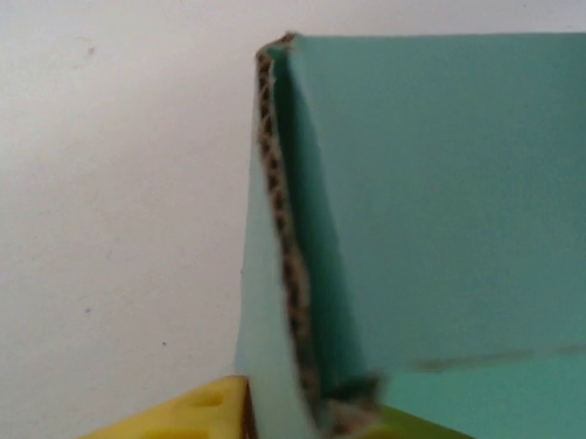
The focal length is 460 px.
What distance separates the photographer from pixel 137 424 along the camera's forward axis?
0.226 feet

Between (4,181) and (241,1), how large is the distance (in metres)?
0.135

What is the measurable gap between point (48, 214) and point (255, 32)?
0.396 ft

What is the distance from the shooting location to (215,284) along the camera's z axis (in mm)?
140

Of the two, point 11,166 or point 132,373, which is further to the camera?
point 11,166

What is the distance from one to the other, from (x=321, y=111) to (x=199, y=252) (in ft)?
0.301

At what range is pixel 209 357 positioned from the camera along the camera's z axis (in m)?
0.128

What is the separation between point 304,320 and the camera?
5.5 centimetres

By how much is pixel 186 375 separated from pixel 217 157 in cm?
7.8

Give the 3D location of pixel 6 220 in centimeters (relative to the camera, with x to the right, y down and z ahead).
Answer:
(-9.2, 0.0, 14.2)

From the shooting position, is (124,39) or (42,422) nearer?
(42,422)

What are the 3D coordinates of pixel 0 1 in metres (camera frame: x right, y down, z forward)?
(-0.130, -0.097, 0.197)

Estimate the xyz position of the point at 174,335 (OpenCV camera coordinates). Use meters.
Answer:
(-0.034, 0.034, 0.130)

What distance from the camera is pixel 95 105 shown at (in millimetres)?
172

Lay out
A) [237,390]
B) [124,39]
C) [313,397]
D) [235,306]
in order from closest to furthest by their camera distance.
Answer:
[313,397], [237,390], [235,306], [124,39]

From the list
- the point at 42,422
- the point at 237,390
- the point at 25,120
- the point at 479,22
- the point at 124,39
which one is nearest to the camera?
the point at 237,390

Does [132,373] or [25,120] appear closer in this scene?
[132,373]

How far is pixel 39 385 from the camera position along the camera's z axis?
11.7cm

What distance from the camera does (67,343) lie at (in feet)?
0.407

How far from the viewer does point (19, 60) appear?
17.9 centimetres

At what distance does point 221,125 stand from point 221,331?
0.081 m

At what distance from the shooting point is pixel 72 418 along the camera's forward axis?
4.50 inches

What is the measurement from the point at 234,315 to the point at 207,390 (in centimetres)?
5.4
